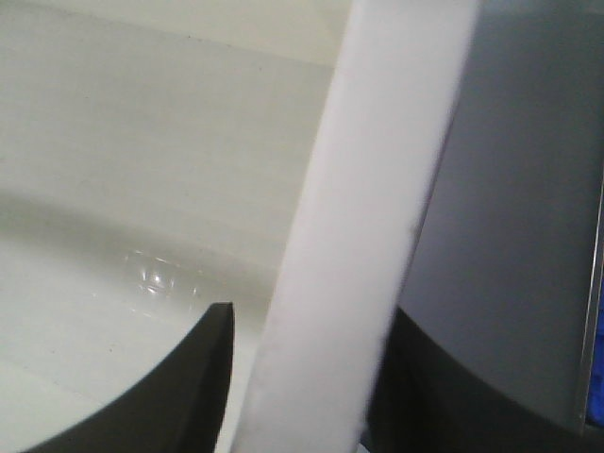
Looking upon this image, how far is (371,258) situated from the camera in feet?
0.245

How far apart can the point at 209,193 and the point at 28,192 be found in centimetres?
13.3

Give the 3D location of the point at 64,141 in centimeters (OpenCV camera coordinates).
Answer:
(-16.1, -4.8, 32.1)

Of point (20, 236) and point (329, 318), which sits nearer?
point (329, 318)

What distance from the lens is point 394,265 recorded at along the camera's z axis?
0.074 m

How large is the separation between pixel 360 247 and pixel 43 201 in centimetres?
30.6

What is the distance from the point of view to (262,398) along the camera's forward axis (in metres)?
0.075

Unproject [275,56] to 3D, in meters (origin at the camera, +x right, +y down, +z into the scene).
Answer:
(-0.016, -0.096, 0.288)

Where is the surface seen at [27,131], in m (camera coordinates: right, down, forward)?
(-0.193, -0.056, 0.332)

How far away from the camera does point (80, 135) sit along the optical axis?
31.8cm

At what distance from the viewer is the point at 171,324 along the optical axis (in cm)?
28.3

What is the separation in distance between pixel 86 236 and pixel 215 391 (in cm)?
24.6

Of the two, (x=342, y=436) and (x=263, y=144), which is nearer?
(x=342, y=436)

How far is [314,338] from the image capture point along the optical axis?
7.8 cm

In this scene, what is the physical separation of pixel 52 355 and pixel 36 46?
222 millimetres

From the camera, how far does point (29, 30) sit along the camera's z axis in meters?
0.357

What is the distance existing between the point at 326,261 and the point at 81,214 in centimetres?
28.0

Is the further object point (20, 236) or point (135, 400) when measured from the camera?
point (20, 236)

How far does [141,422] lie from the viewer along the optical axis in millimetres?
68

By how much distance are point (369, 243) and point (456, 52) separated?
3.4 centimetres

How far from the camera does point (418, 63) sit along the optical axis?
0.075 m
